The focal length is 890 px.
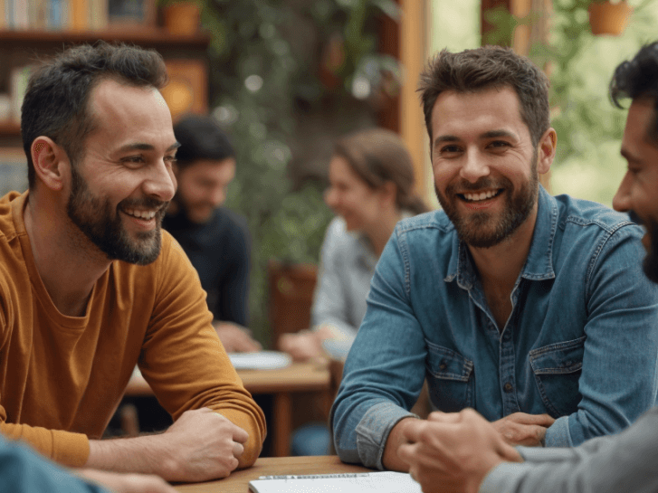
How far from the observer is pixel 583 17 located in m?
3.25

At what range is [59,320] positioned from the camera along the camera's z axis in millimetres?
1733

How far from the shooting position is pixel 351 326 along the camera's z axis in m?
3.82

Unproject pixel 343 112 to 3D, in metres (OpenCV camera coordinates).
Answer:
(0.09, -0.85, 5.63)

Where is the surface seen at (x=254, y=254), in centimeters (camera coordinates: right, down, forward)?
(-44, 5, 526)

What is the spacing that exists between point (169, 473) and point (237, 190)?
3.78 meters

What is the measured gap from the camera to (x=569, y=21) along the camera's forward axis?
3204mm

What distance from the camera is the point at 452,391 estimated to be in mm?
1885

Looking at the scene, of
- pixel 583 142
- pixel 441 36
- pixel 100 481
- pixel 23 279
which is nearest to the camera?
pixel 100 481

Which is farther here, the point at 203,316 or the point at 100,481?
the point at 203,316

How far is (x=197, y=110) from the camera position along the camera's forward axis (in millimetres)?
5362

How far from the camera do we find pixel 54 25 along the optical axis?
16.8ft

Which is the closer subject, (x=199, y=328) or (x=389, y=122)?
(x=199, y=328)

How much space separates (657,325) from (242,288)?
2.37 metres

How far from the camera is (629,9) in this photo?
121 inches

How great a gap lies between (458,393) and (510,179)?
457 mm

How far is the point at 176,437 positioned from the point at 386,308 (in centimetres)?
56

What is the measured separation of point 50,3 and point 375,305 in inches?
156

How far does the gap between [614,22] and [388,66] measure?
2111 millimetres

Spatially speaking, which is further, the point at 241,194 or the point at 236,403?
the point at 241,194

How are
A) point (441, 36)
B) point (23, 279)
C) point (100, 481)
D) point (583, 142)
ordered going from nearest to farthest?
point (100, 481) → point (23, 279) → point (583, 142) → point (441, 36)

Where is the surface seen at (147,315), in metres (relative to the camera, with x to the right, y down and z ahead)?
(-0.38, 0.14, 1.86)

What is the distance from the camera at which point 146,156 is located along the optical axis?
71.1 inches
